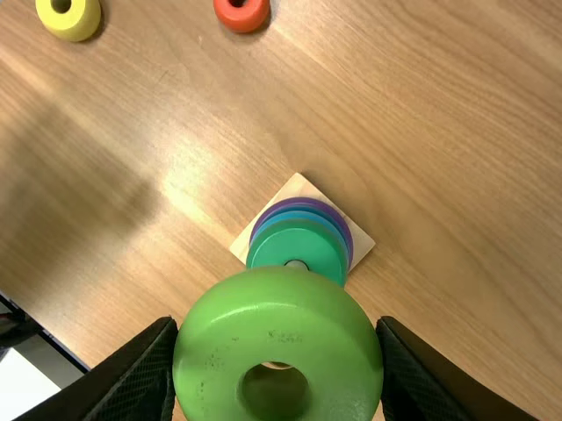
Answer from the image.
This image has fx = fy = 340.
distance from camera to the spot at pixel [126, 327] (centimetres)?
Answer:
approximately 31.0 centimetres
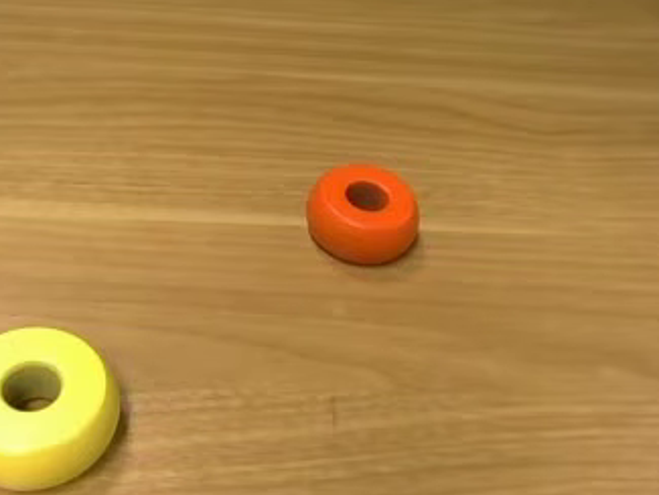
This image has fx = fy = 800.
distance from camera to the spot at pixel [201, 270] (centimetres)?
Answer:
approximately 28.8 centimetres
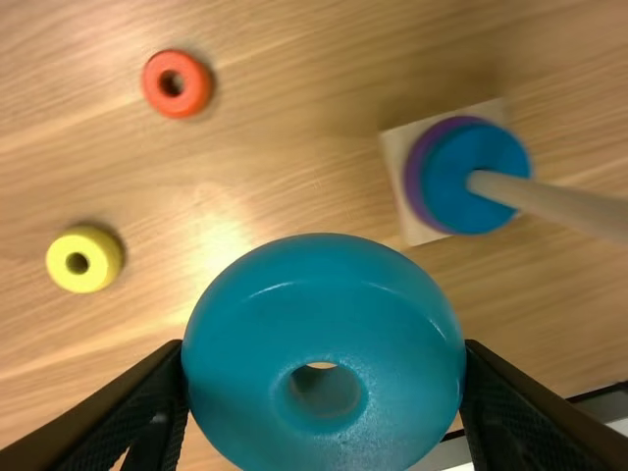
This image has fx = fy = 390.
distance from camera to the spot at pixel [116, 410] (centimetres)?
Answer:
approximately 6.1 centimetres
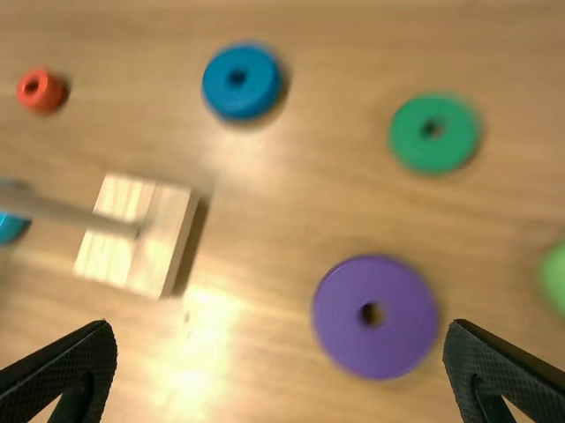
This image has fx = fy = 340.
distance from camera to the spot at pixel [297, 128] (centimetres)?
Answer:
approximately 27.5 centimetres
